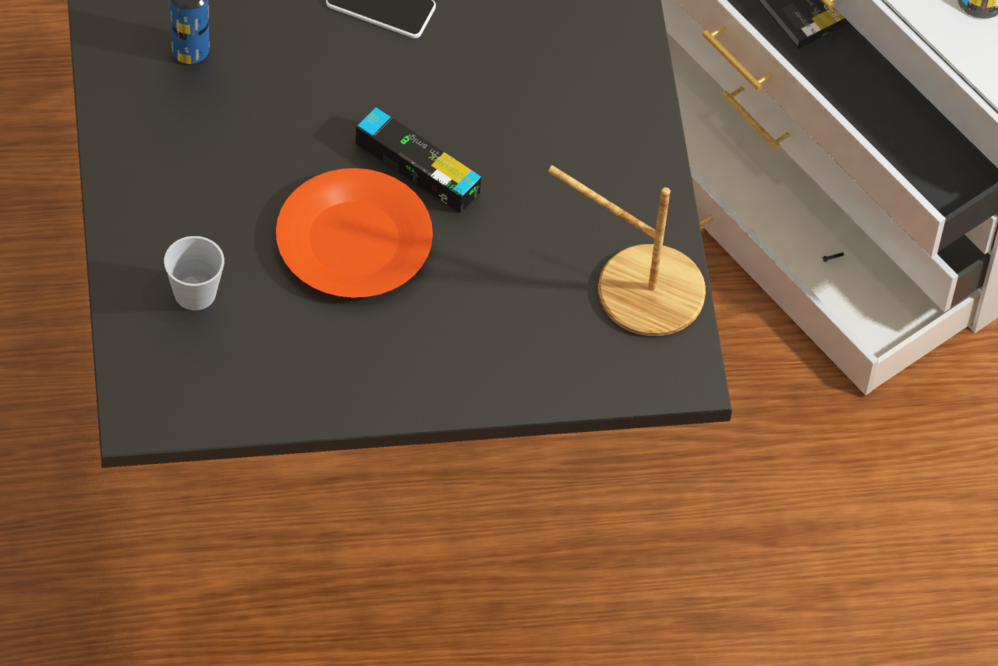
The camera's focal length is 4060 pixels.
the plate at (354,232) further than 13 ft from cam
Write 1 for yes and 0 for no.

1

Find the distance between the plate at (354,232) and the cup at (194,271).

About 0.7 ft.

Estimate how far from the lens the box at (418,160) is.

About 18.3 ft.

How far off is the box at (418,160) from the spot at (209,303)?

About 1.2 ft.

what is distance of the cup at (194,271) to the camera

About 18.0 ft.

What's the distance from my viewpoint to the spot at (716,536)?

About 20.4 ft.

